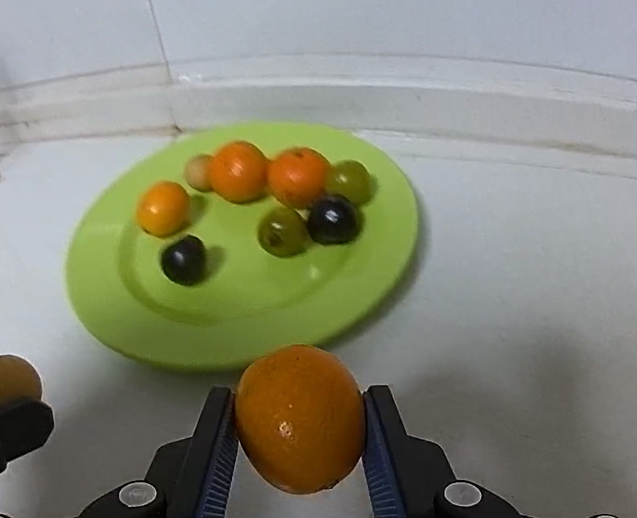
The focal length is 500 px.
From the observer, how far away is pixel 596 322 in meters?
0.239

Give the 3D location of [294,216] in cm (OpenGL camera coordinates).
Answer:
(-1.3, 2.4, -27.9)

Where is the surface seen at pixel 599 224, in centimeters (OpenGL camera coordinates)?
(18.5, 2.3, -29.2)

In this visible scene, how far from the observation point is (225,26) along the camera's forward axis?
360 millimetres

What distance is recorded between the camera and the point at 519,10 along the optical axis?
0.993ft

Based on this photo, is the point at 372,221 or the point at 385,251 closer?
the point at 385,251

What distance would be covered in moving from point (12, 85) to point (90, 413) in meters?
0.395

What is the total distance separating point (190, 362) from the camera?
0.227 metres

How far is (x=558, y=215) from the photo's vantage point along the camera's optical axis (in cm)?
30.1

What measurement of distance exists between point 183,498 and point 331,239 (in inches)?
8.42

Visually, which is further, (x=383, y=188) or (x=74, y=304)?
(x=383, y=188)

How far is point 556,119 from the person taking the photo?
1.111 ft

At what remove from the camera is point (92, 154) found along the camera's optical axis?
41.9 cm

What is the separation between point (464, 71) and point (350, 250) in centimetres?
17.6

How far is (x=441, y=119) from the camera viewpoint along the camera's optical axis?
365 millimetres

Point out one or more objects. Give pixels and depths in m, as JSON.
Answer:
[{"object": "brown fruit", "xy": [2, 382], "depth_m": 0.132}, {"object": "plate", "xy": [373, 301], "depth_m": 0.241}]

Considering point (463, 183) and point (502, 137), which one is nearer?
point (463, 183)

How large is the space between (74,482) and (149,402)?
0.057 metres
